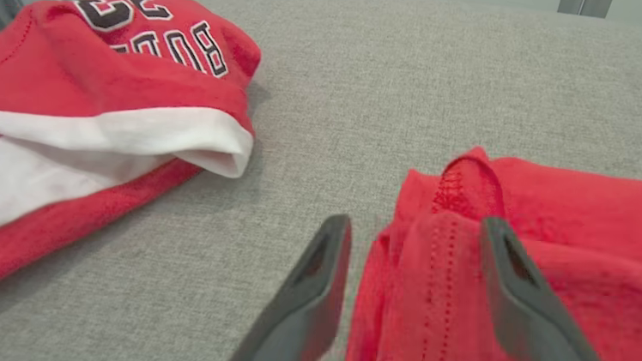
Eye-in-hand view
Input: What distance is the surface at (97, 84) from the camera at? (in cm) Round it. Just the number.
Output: 16
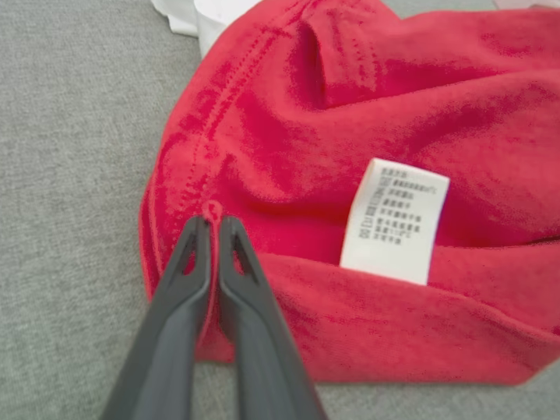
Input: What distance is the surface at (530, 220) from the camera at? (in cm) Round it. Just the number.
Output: 13
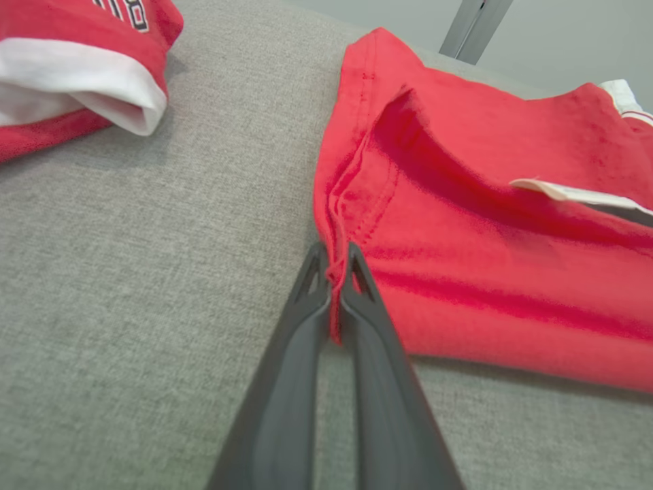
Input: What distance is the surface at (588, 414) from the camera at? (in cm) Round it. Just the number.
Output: 11
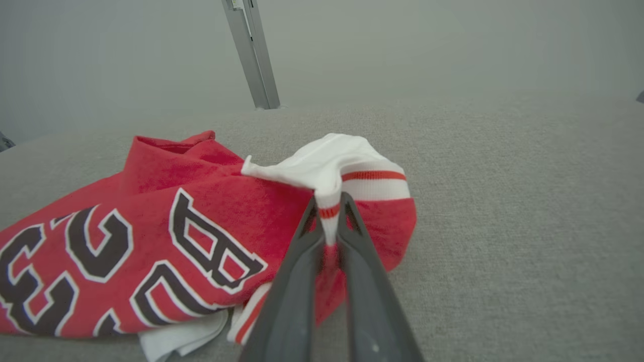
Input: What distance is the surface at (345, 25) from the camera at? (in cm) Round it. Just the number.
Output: 55
